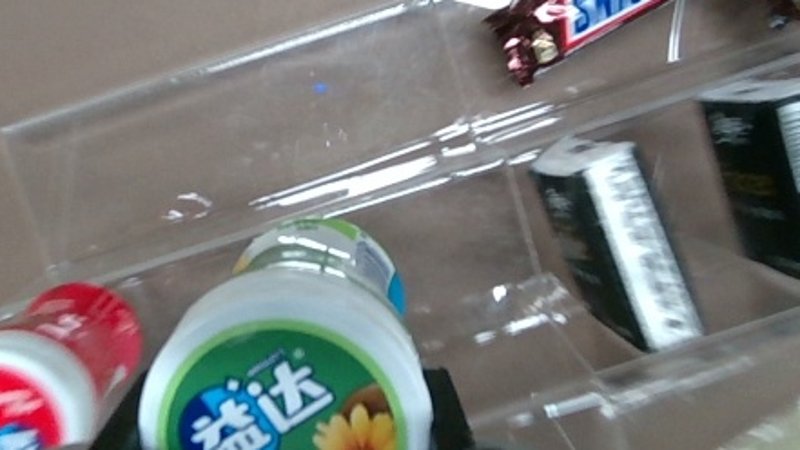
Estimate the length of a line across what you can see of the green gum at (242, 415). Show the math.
Physical size ~ 5.1 cm
Edges: (142, 443), (420, 366)
Size in pixels = sqrt((420 - 142)**2 + (443 - 366)**2) = 288 px
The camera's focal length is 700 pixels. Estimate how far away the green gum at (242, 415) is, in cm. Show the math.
Depth = focal length * physical size / size in pixels = 700 * 5.1 / 288 = 12.4 cm
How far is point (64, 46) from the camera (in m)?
0.378
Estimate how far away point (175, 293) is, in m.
0.385
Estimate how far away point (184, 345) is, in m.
0.123
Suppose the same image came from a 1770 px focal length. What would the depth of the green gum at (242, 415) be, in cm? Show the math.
Depth = focal length * physical size / size in pixels = 1770 * 5.1 / 288 = 31.3 cm
